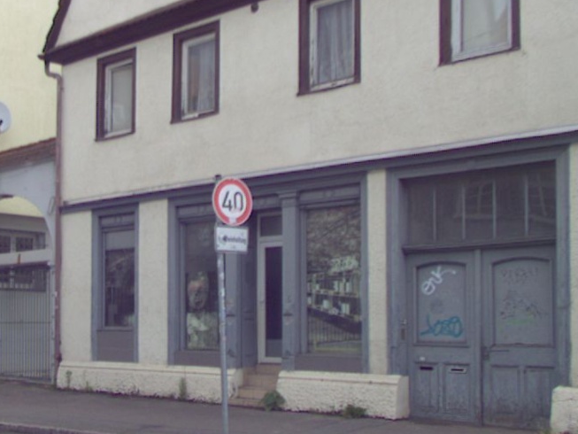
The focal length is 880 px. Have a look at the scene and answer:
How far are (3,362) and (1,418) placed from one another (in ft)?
30.2

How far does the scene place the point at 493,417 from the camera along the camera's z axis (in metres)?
12.3

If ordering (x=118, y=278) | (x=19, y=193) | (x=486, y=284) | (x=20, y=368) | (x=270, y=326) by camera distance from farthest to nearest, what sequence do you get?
1. (x=20, y=368)
2. (x=19, y=193)
3. (x=118, y=278)
4. (x=270, y=326)
5. (x=486, y=284)

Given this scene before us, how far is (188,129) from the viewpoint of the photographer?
1546cm

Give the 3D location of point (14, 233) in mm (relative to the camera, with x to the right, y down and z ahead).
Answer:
(-6970, 359, 21793)

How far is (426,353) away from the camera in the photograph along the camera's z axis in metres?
12.9

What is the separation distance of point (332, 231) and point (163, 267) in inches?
131

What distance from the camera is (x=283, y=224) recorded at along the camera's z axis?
14.2 meters

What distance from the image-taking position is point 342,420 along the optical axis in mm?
12599

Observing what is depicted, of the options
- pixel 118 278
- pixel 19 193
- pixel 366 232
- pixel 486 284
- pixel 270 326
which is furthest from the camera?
pixel 19 193

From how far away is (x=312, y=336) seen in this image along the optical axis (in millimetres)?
13956

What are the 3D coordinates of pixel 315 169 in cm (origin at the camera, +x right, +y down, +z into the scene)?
(34, -67, 1372)

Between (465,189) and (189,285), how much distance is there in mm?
4711

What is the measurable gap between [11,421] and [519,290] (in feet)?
23.5

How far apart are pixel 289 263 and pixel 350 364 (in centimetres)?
181

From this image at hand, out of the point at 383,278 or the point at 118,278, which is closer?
the point at 383,278

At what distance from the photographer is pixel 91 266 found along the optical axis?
16601 millimetres

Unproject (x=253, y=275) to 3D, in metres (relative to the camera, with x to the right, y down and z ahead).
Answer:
(-0.61, 0.96, 14.91)

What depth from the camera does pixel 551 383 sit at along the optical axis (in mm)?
11893

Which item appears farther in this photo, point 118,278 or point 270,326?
point 118,278

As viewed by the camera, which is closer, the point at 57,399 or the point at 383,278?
the point at 383,278

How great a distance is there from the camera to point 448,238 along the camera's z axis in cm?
1274

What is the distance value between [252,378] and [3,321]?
366 inches
